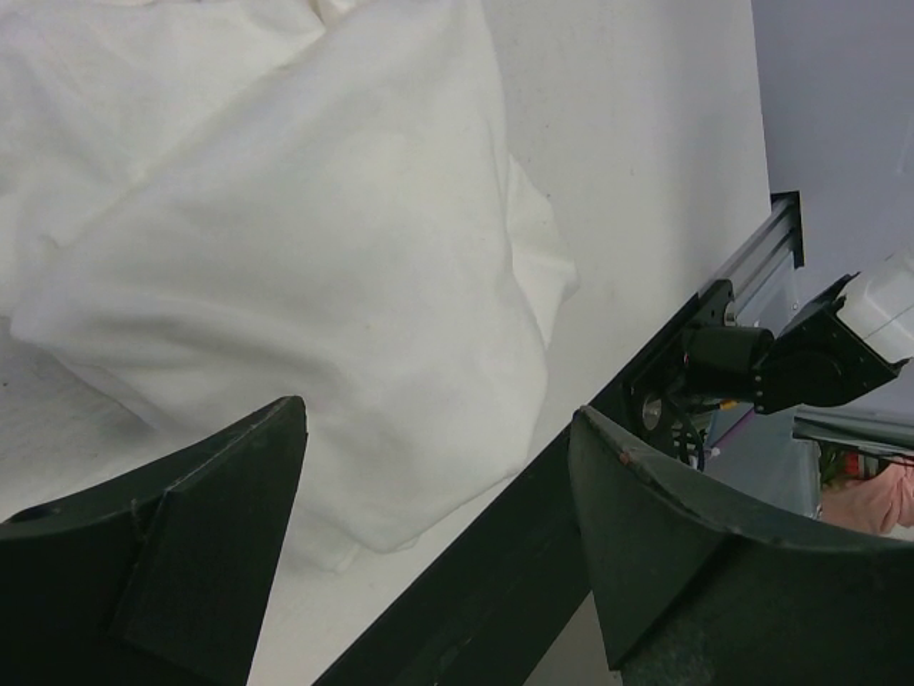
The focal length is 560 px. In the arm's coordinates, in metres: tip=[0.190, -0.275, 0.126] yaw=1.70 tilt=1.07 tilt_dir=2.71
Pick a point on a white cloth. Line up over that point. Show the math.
White cloth: at (316, 225)
Going straight down, the gripper lands at: (295, 388)
Offset right in the image ≈ 0.007 m
Offset up in the image ≈ 0.060 m
Image right, in the arm's axes = (cos(yaw), sin(yaw)) = (cos(1.70), sin(1.70)) = (-0.129, 0.992)
Image up, in the arm's axes = (-sin(yaw), cos(yaw)) = (-0.992, -0.129)
Move = offset right × image right + offset up × image up = 0.007 × (-0.129, 0.992) + 0.060 × (-0.992, -0.129) = (-0.060, -0.001) m
New position = tip + move = (0.190, -0.275) + (-0.060, -0.001) = (0.130, -0.276) m
Length of the move = √((-0.060)² + (-0.001)²) = 0.060 m
Lined up before moving (within 0.02 m)? 0.060 ≥ 0.02, so no
